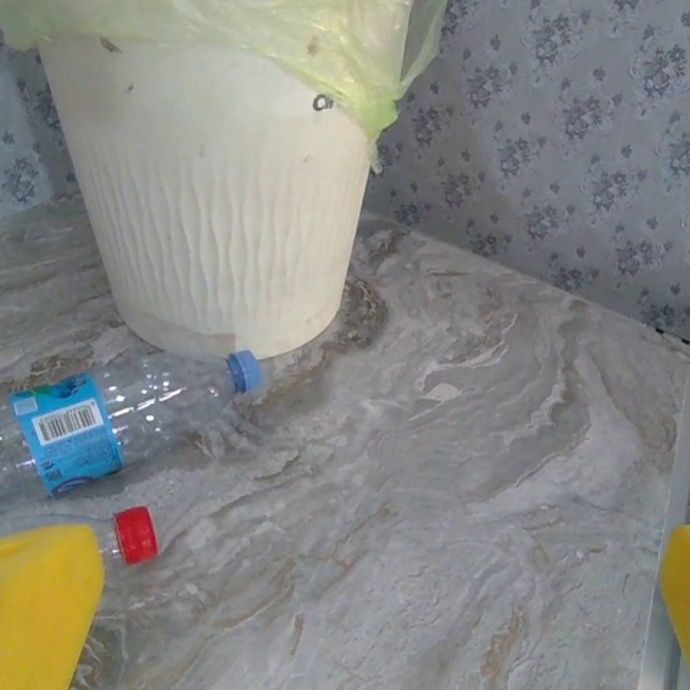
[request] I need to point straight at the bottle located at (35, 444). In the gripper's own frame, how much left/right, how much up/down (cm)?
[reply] 20.8 left, 12.9 down
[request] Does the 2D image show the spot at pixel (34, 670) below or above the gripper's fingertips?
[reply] below
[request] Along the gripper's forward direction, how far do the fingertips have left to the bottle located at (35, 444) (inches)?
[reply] 8.2
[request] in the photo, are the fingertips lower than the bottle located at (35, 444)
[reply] yes
